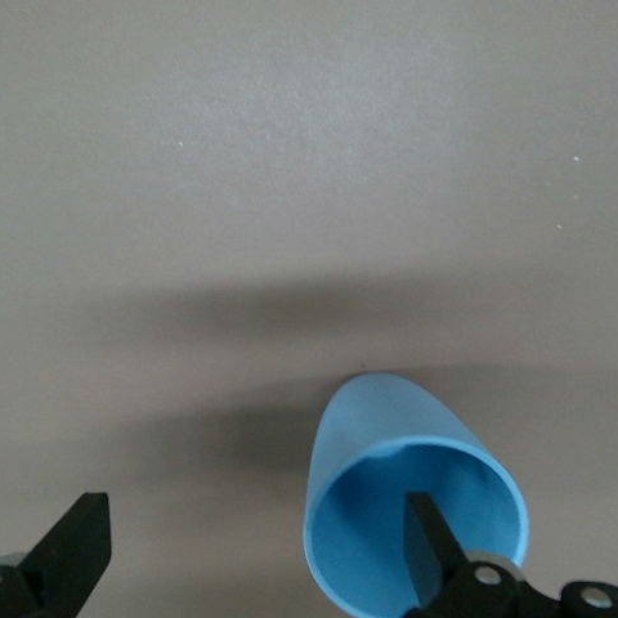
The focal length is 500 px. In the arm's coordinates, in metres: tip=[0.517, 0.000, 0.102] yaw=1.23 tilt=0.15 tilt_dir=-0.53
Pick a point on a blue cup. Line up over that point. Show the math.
Blue cup: at (390, 443)
Where the gripper would land: (277, 378)
Gap right in the image ≈ 0.047 m
Gap up in the image ≈ 0.007 m, ignoring height (the point only appears below the landing spot because of the viewpoint)
Image right, in the arm's axes = (cos(yaw), sin(yaw)) = (cos(1.23), sin(1.23)) = (0.334, 0.942)
Image up, in the arm's axes = (-sin(yaw), cos(yaw)) = (-0.942, 0.334)
Move = gap right × image right + gap up × image up = 0.047 × (0.334, 0.942) + 0.007 × (-0.942, 0.334) = (0.009, 0.047) m
New position = tip + move = (0.517, 0.000) + (0.009, 0.047) = (0.526, 0.047) m
Length of the move = √(0.009² + 0.047²) = 0.048 m
Already lined up (within 0.02 m)? 0.048 ≥ 0.02, so no
